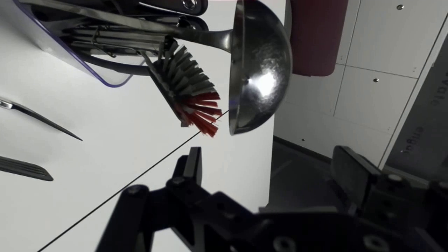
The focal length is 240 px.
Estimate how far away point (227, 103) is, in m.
0.655
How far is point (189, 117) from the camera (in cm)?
19.7
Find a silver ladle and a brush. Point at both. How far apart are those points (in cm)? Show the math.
Silver ladle: at (256, 42), depth ≈ 12.5 cm
Brush: at (186, 86), depth ≈ 19.3 cm
Difference across the image ≈ 4.8 cm
Depth difference = 19.3 − 12.5 = 6.8 cm
Distance = √(difference across the image² + depth difference²) = √(4.8² + 6.8²) = 8.3 cm
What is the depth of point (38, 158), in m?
0.339
